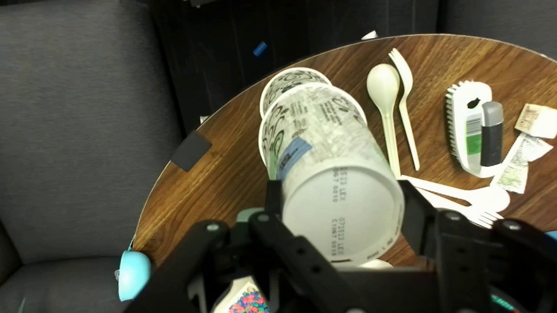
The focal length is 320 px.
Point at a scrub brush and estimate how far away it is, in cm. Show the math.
Pixel: (474, 113)
Endpoints: (473, 81), (477, 176)
Span in the image = √((477 − 473)² + (176 − 81)²) = 95 px
Actual span ≈ 10.7 cm
Distance from the camera = focal length × actual span / span in the image = 320 × 10.7 / 95 = 36.0 cm
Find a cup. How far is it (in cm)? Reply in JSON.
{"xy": [343, 209], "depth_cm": 14.9}
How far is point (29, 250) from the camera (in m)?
1.23
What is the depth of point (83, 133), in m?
1.05
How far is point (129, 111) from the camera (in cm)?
103.0
